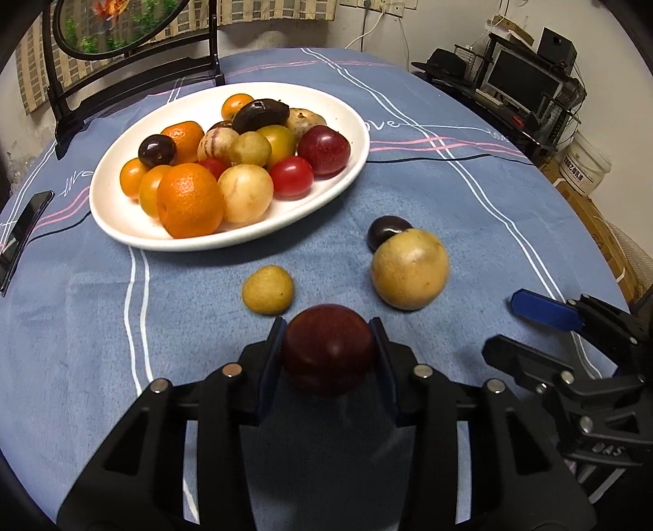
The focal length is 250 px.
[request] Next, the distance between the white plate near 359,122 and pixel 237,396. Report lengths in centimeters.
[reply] 22.2
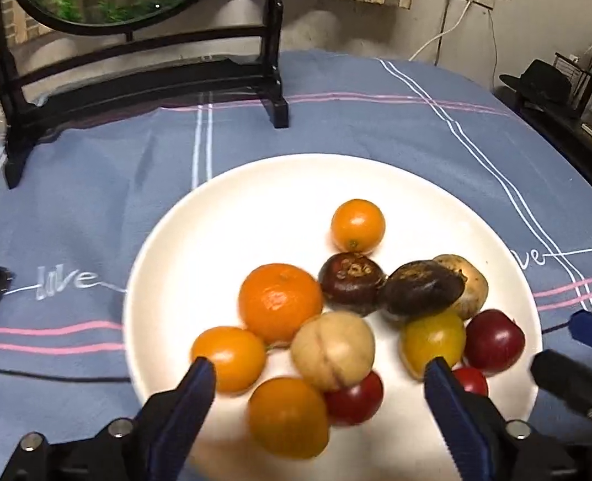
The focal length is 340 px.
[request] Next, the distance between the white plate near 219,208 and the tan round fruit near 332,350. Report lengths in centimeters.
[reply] 14.3
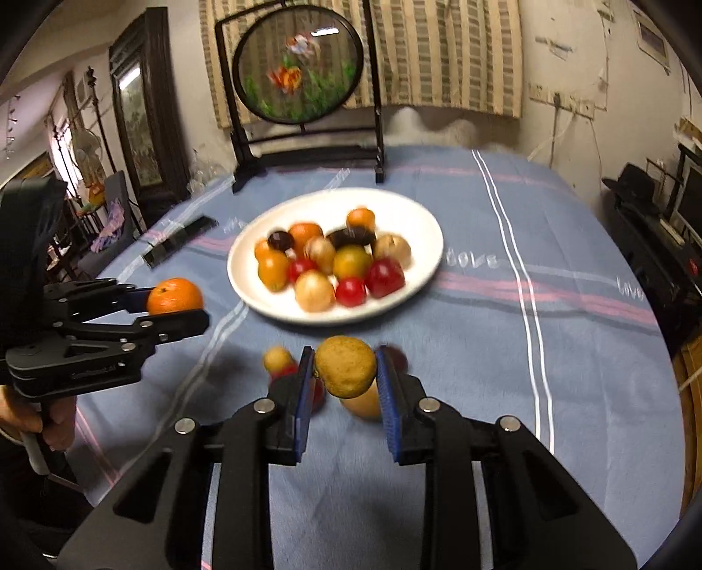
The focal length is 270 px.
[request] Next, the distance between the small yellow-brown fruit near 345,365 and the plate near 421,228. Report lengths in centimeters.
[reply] 25.4
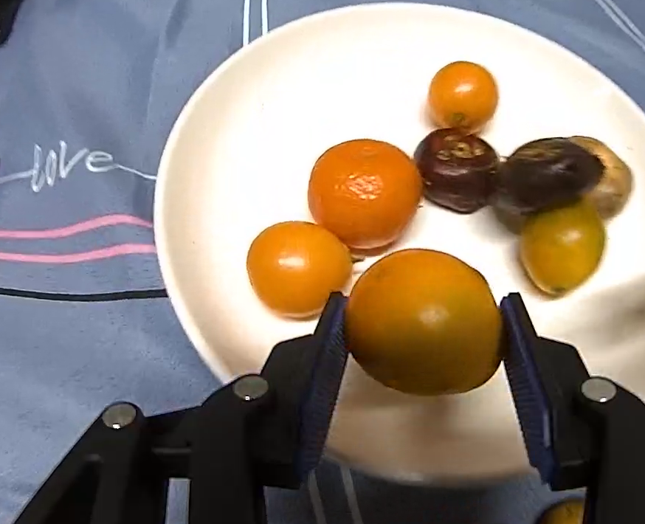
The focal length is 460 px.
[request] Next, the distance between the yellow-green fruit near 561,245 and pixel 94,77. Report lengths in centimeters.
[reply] 28.5
